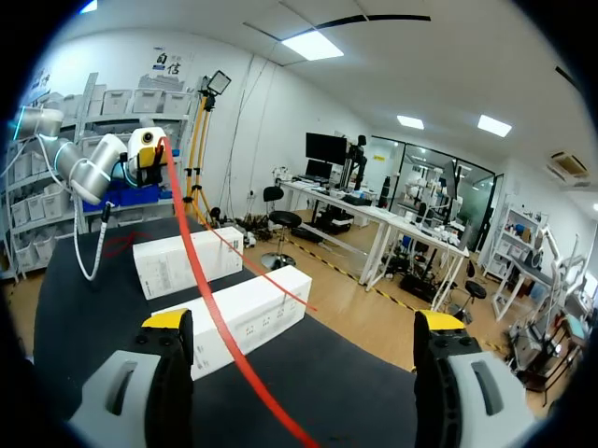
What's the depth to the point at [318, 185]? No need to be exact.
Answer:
99 in
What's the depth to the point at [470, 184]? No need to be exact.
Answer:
144 in
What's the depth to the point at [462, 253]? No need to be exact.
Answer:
45 in
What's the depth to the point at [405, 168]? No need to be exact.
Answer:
186 in
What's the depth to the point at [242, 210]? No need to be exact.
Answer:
116 in
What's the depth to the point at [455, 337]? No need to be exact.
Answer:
2 in
